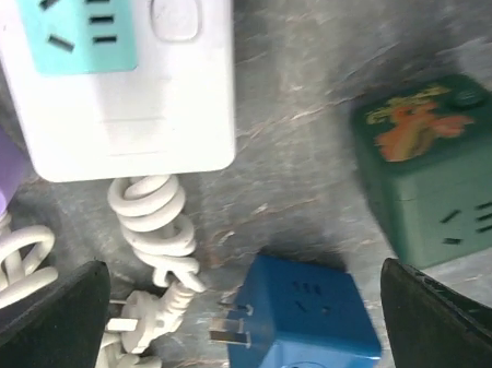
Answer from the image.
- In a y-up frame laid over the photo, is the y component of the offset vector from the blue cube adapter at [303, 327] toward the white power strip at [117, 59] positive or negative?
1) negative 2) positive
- 2) positive
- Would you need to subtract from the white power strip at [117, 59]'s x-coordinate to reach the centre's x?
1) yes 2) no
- 2) no
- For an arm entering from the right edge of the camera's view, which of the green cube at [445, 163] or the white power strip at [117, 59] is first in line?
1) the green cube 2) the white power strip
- 1) the green cube
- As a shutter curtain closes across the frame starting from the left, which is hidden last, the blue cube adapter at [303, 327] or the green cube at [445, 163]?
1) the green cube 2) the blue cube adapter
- 1) the green cube
